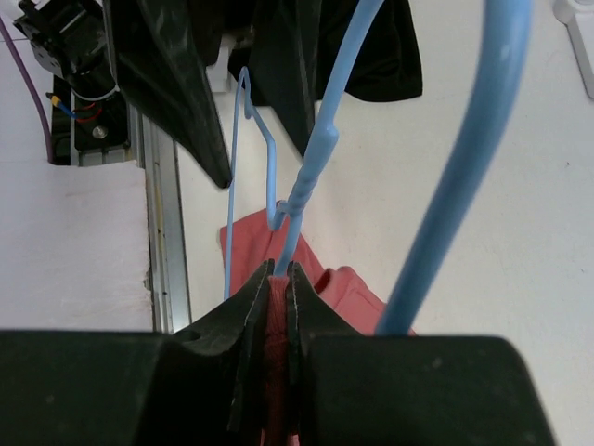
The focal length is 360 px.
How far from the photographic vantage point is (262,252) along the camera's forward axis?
418 mm

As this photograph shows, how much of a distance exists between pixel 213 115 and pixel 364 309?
0.31 m

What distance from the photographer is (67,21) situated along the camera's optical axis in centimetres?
38.1

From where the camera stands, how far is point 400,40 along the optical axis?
52.7 cm

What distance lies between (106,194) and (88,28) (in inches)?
7.46

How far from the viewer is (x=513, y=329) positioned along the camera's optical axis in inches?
16.81

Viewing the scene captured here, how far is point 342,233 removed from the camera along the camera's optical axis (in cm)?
45.8

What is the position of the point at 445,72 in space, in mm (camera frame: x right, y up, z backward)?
(226, 236, -548)

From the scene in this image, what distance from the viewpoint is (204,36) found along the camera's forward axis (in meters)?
0.20

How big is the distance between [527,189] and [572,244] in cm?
8.9

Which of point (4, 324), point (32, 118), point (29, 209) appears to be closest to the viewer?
point (4, 324)

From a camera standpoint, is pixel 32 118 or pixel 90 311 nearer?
pixel 90 311

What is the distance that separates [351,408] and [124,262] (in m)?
0.45

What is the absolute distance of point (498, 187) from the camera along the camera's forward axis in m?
0.49

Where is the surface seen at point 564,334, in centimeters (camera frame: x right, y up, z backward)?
(31.8, -12.6, -42.7)

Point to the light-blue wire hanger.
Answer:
(316,158)

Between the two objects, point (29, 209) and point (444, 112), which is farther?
point (444, 112)

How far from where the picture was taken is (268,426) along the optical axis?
0.09m
